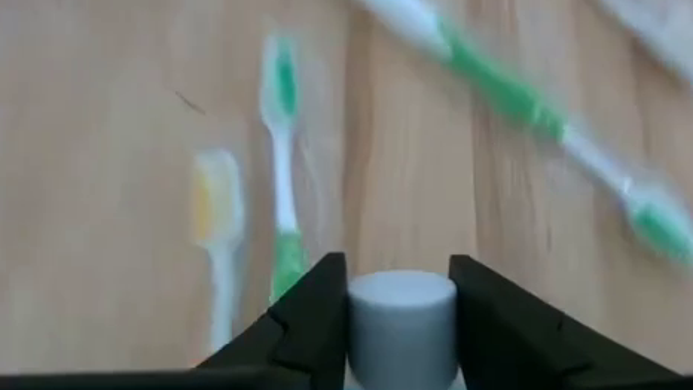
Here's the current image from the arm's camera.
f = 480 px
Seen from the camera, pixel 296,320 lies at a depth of 0.074 m.
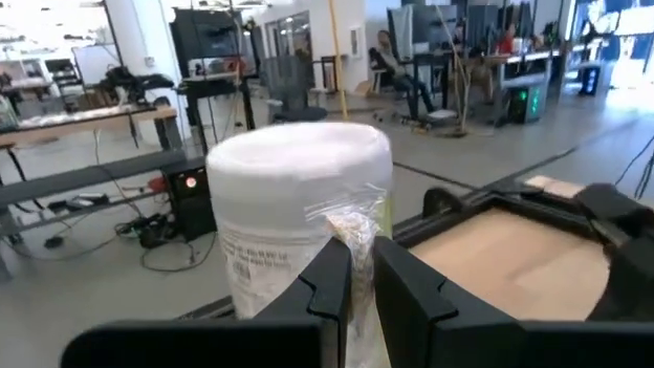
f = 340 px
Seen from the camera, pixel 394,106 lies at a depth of 5.183 m.
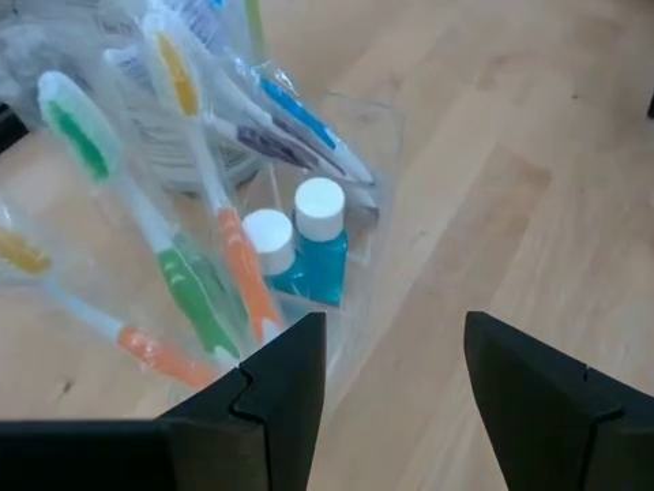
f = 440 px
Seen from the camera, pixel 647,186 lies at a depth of 0.315 m.
